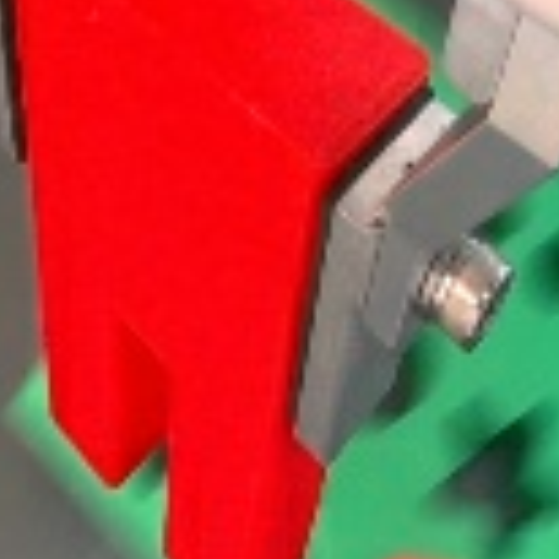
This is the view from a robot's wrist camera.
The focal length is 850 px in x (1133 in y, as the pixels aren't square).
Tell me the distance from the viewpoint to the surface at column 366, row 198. 10.9 centimetres
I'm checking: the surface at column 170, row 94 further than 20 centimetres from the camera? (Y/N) N
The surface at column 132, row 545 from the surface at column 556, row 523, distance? 19.7 centimetres
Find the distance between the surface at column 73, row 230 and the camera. 15.2 centimetres
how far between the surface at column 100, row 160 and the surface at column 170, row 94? 2.3 centimetres
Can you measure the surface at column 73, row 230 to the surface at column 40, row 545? 30.2 centimetres
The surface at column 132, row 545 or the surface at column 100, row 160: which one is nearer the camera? The surface at column 100, row 160
